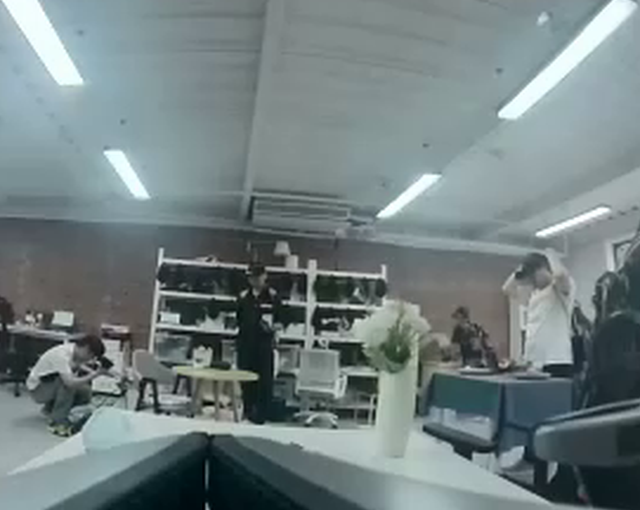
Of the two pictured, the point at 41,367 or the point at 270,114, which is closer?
the point at 41,367

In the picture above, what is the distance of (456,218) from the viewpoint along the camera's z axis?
5.501 meters

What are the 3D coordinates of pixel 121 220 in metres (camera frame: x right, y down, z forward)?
(-2.722, -0.507, 4.431)

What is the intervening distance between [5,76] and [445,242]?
18.757ft

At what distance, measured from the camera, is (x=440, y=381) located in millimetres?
2706

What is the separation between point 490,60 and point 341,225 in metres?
2.901

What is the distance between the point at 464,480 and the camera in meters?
0.599

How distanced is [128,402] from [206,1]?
411.7cm

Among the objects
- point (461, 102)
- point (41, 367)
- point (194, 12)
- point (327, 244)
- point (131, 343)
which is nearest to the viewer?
point (194, 12)

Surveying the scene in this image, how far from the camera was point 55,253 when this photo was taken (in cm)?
408.3

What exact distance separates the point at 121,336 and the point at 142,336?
0.939 feet

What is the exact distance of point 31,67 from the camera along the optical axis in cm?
197.7

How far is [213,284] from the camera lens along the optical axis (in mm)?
4417

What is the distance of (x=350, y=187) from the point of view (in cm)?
468.8

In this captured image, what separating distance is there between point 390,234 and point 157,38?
4.054m

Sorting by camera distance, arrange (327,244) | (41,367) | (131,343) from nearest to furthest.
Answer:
(41,367) < (131,343) < (327,244)

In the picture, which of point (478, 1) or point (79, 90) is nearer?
point (478, 1)

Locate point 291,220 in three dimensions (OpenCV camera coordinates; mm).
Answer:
(-371, -465, 4881)

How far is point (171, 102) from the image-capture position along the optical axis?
2756 mm

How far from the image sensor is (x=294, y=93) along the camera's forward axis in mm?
2826

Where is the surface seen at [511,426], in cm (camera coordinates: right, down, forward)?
(115.0, 95.2, 196.9)

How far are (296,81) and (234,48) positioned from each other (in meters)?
0.578

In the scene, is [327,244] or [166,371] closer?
[166,371]
